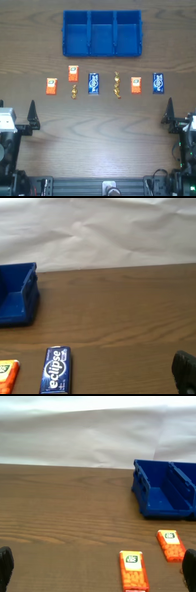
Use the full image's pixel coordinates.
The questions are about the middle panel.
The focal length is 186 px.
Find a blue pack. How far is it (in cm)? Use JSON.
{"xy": [56, 368], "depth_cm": 26.2}
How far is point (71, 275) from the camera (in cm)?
59.2
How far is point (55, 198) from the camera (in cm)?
51.3
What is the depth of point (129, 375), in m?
0.275
